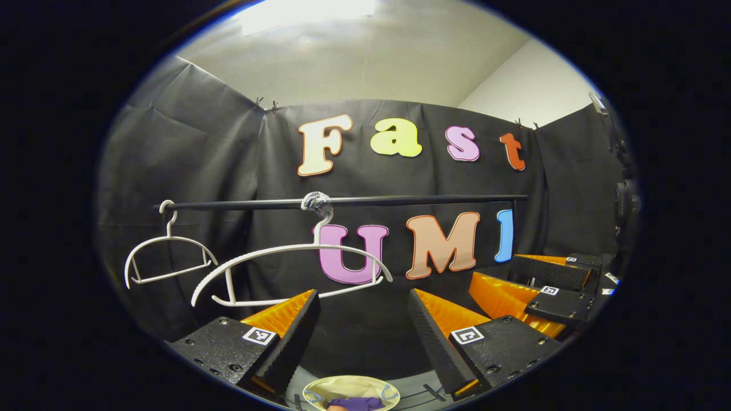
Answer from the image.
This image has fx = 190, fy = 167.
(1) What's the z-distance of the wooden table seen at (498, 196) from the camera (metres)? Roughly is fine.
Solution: This image doesn't seem to have a wooden table in it.
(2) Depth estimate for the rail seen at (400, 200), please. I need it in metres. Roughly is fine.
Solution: Looks like 0.29 meters.
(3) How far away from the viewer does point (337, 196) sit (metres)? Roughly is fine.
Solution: Looks like 0.72 meters.
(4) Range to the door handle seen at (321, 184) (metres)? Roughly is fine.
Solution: The camera can't see the door handle from here.
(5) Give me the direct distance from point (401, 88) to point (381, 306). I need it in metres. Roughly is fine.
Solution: Best guess: 2.19 meters.
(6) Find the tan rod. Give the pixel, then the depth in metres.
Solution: This image doesn't seem to have a tan rod in it.
